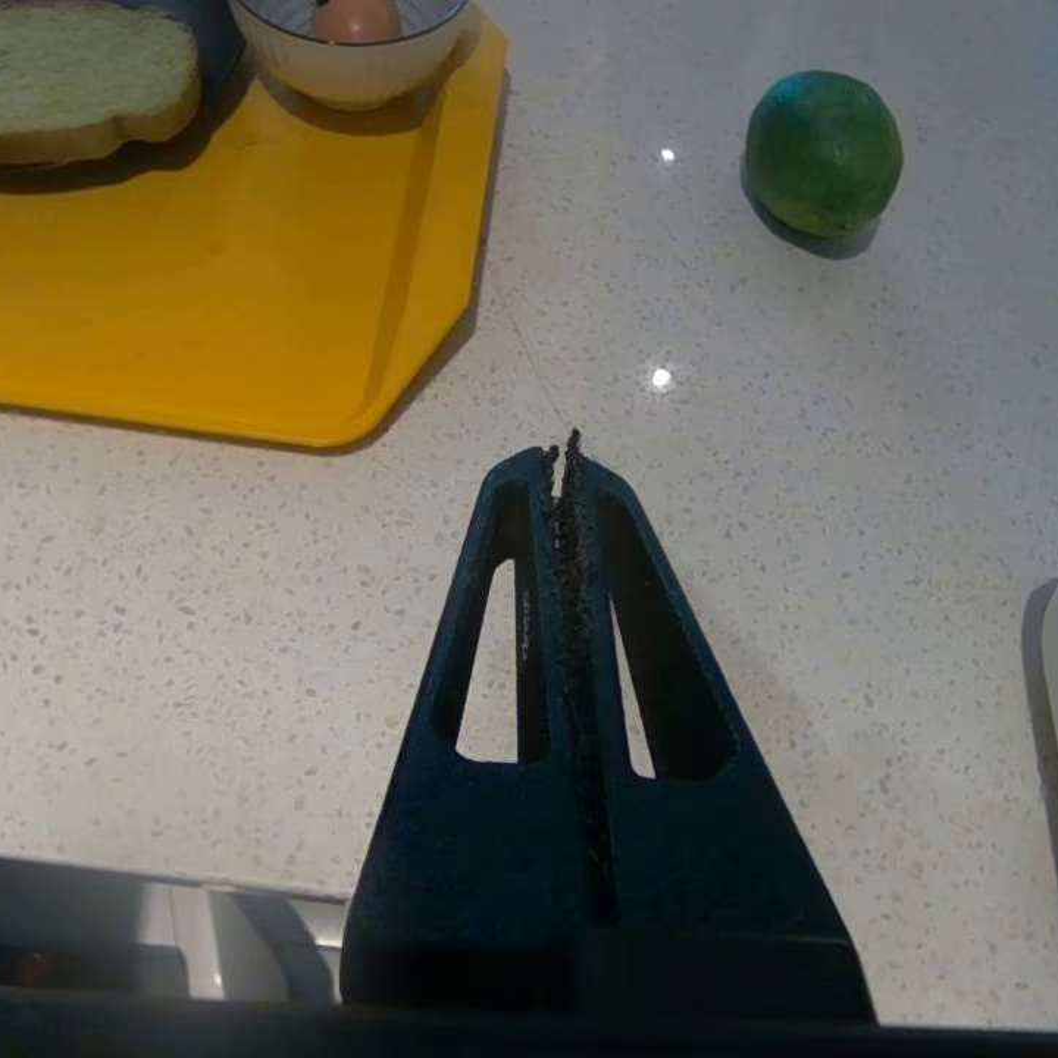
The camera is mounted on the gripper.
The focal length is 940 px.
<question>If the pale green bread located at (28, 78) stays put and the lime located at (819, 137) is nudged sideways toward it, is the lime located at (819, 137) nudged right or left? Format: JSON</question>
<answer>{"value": "left"}</answer>
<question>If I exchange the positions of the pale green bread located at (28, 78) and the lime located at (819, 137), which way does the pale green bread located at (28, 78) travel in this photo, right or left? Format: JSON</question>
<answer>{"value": "right"}</answer>
